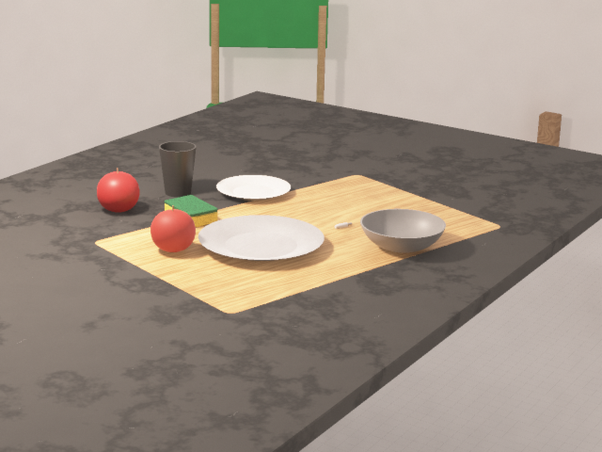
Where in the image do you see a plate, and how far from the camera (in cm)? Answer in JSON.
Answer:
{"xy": [261, 237], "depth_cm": 230.7}

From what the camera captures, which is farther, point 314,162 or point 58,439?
point 314,162

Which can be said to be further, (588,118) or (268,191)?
(588,118)

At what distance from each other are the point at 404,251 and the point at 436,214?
0.775 ft

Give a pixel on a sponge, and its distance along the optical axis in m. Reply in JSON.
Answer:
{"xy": [194, 209], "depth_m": 2.368}

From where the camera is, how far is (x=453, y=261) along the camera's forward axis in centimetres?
223.1

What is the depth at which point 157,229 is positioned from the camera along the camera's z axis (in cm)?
220.7

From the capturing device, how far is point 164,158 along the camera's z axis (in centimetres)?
249.2

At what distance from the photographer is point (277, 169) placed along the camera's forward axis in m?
2.703

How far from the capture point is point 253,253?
223.2 cm

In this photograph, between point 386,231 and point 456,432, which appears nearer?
point 386,231

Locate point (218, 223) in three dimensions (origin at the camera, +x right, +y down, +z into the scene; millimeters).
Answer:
(-150, -4, 2330)

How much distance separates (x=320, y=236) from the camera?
227.7 centimetres

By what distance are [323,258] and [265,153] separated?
2.040ft

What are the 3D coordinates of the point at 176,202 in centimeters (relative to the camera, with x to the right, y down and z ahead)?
(-23.3, -4.3, 240.0)

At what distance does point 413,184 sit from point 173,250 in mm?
620

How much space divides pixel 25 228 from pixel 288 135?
0.797 meters

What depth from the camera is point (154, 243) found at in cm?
223.1

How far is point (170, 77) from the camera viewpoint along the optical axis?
16.166ft
